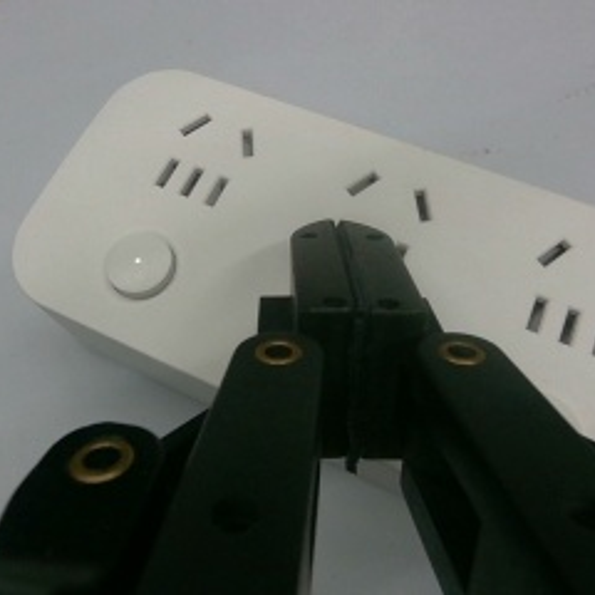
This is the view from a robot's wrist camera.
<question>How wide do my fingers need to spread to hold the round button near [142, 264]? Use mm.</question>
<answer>15mm</answer>
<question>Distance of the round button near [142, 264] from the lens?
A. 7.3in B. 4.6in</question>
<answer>B.</answer>
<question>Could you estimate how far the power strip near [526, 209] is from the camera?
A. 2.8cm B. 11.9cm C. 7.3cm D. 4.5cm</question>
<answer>B.</answer>
